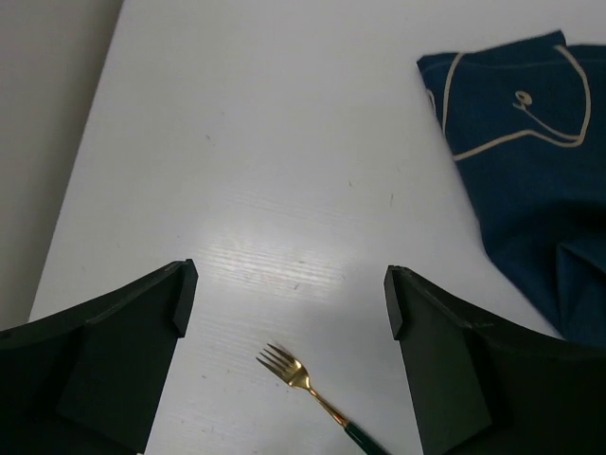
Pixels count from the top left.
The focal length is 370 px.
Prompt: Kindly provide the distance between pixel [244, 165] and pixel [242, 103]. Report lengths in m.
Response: approx 0.074 meters

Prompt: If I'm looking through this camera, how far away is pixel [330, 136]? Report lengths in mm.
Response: Roughly 405 millimeters.

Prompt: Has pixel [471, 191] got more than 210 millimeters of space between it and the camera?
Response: Yes.

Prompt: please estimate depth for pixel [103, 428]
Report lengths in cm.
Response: About 9.0 centimeters from the camera.

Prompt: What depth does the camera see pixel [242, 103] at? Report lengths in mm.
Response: The depth is 424 millimeters.

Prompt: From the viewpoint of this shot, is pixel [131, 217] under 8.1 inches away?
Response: No.

